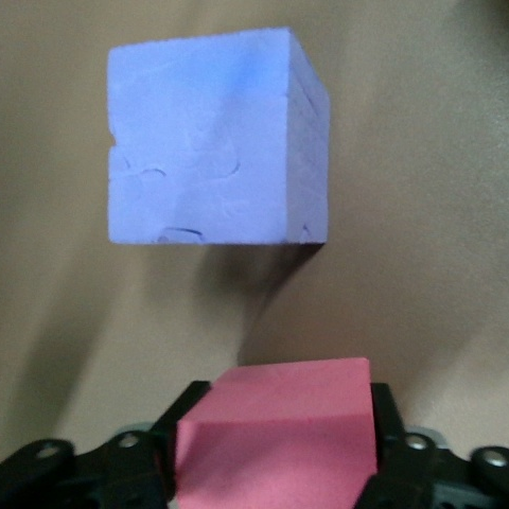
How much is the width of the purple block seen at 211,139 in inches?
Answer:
3.0 in.
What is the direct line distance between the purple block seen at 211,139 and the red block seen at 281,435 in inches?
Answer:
3.4 in.
